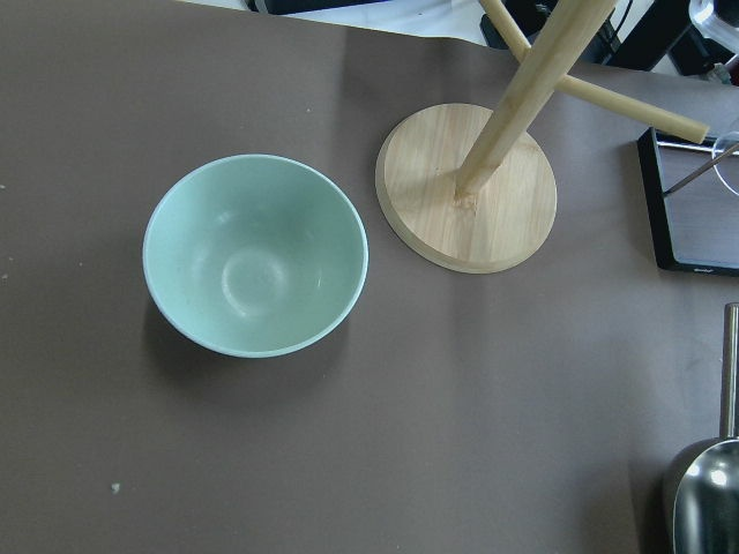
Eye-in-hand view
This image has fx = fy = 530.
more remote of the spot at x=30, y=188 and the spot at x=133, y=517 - the spot at x=30, y=188
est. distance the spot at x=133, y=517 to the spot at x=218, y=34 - 36.9 centimetres
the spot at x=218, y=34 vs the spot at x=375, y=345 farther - the spot at x=218, y=34
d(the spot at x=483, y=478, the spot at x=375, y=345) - 11.3 centimetres
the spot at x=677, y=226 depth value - 44.9 centimetres
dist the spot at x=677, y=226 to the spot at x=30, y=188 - 50.2 centimetres
